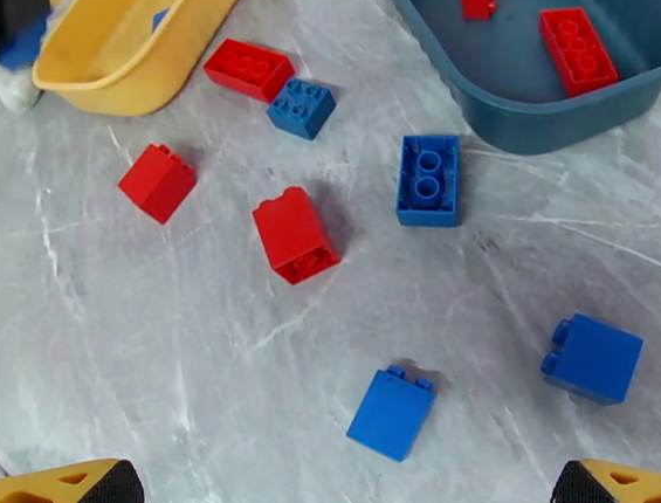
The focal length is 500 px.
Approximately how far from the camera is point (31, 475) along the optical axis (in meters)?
0.076

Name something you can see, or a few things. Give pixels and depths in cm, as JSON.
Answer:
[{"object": "teal container", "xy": [518, 115], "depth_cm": 21.3}]

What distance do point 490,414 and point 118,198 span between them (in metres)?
0.299

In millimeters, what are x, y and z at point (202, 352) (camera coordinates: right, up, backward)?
(-77, -61, -289)

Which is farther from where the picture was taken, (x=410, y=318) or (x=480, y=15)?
(x=480, y=15)

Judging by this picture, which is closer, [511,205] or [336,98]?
[511,205]

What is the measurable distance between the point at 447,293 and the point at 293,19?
0.251m

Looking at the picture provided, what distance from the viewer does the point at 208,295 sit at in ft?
0.989

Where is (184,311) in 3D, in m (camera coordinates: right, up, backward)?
(-0.093, -0.038, -0.303)

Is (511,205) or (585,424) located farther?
(511,205)

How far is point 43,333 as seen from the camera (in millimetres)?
334

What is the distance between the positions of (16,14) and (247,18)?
22.0cm

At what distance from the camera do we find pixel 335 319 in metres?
0.273

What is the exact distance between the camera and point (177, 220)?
0.329 m

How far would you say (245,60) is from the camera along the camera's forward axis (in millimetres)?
335

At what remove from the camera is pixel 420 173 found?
0.892ft

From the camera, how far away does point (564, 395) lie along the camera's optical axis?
224mm

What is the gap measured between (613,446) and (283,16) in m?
0.381
